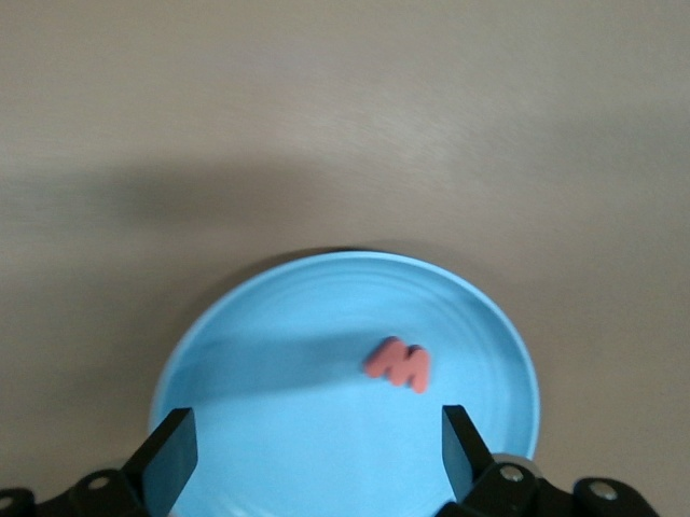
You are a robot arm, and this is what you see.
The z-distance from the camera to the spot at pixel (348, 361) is 8.9 inches.
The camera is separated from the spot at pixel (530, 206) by 8.7 inches.
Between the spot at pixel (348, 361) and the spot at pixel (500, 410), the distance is 3.5 inches.
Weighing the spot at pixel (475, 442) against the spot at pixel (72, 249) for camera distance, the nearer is the spot at pixel (475, 442).
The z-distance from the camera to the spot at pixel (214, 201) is 8.1 inches.
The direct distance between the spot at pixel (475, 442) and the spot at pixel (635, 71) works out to 8.2 inches.
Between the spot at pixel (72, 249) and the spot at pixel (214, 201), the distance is 2.9 inches.
